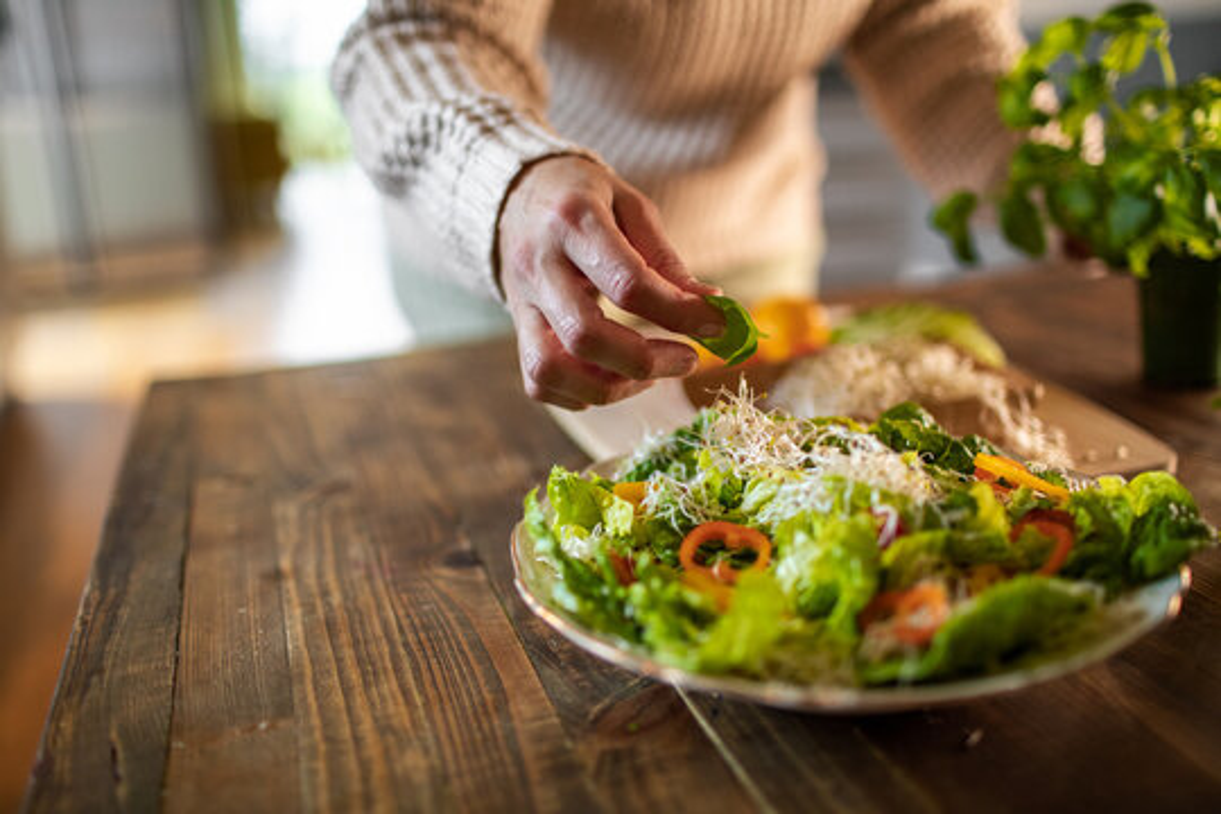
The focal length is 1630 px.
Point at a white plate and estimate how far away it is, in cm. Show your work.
Pixel: (853, 702)
Edges: (521, 593), (1165, 620)
Span in pixels = √((1165 − 521)² + (620 − 593)²) = 645 px
Physical span ≈ 25.1 cm
Distance = focal length × physical span / span in pixels = 1630 × 25.1 / 645 = 63.4 cm
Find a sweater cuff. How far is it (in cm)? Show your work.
Pixel: (494, 193)
Edges: (453, 276), (532, 123)
Span in pixels = √((532 − 453)² + (276 − 123)²) = 172 px
Physical span ≈ 9.2 cm
Distance = focal length × physical span / span in pixels = 1630 × 9.2 / 172 = 87.2 cm
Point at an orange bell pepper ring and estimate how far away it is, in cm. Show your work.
Pixel: (731, 541)
Edges: (679, 552), (769, 546)
Span in pixels = √((769 − 679)² + (552 − 546)²) = 90 px
Physical span ≈ 3.9 cm
Distance = focal length × physical span / span in pixels = 1630 × 3.9 / 90 = 70.6 cm
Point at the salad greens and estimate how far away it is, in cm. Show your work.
Pixel: (851, 550)
Edges: (532, 537), (1210, 543)
Span in pixels = √((1210 − 532)² + (543 − 537)²) = 678 px
Physical span ≈ 28.2 cm
Distance = focal length × physical span / span in pixels = 1630 × 28.2 / 678 = 67.8 cm
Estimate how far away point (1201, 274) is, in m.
0.967
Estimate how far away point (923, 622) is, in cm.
62.9
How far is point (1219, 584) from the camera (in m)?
0.757
